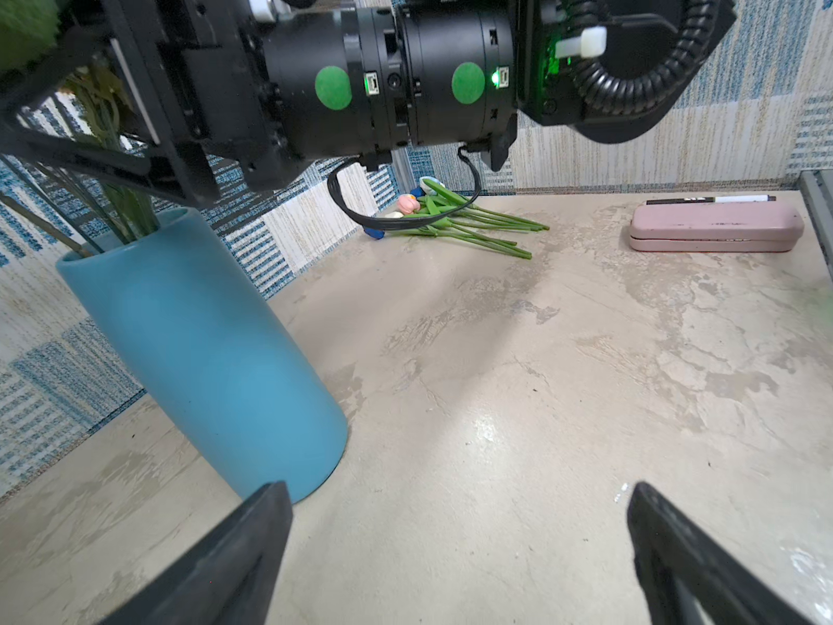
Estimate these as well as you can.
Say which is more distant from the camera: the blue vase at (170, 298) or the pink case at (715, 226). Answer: pink case
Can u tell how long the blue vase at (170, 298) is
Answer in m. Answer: 0.209
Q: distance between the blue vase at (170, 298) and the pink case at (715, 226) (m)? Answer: 0.514
